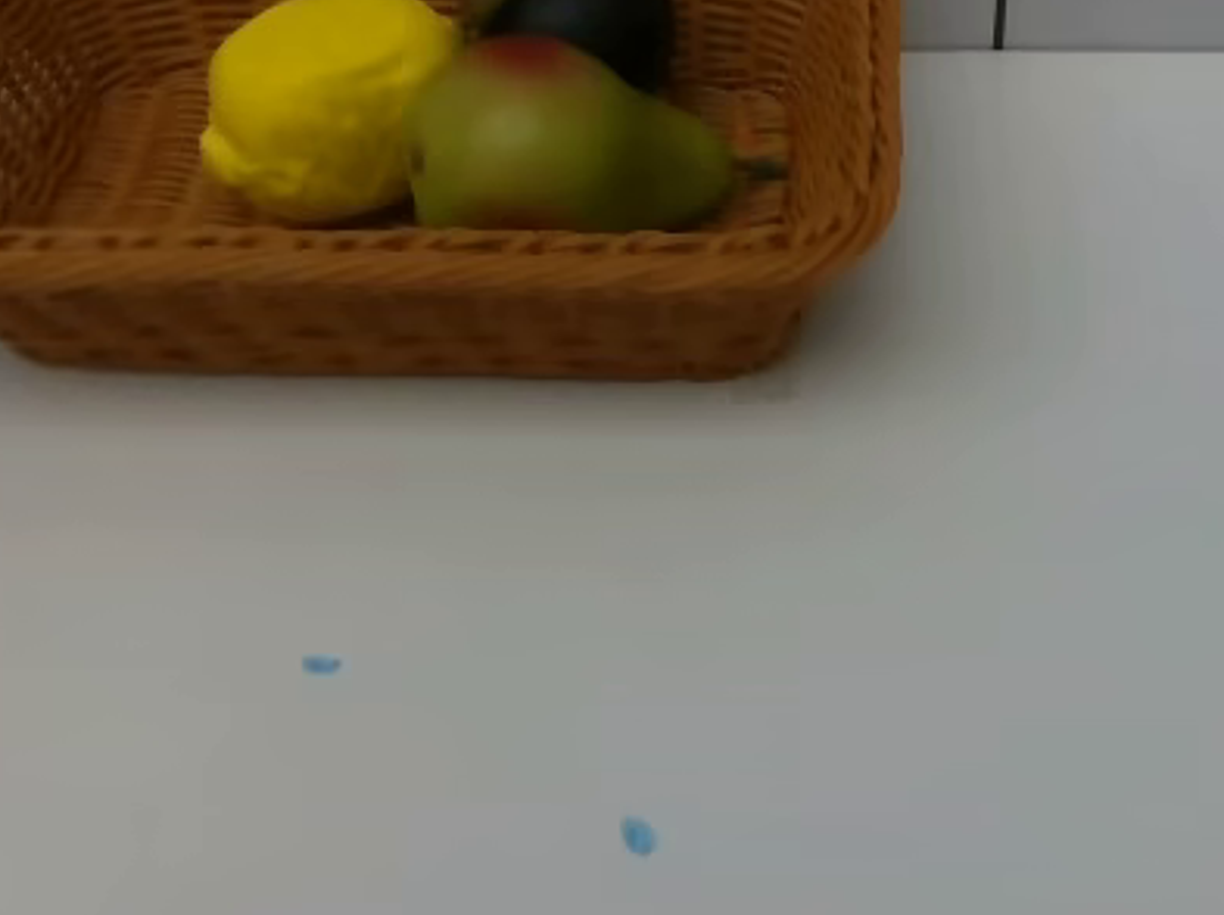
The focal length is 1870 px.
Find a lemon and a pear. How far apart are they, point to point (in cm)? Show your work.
Lemon: pixel (319, 73), depth ≈ 53.3 cm
Pear: pixel (527, 132), depth ≈ 50.8 cm
Difference in the image plane ≈ 6.6 cm
Depth difference = 53.3 - 50.8 = 2.5 cm
Distance = √(difference in the image plane² + depth difference²) = √(6.6² + 2.5²) = 7.1 cm
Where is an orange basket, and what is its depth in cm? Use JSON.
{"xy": [14, 172], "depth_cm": 58.7}
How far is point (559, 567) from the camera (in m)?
0.503
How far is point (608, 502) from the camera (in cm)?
51.9
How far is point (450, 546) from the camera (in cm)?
50.9
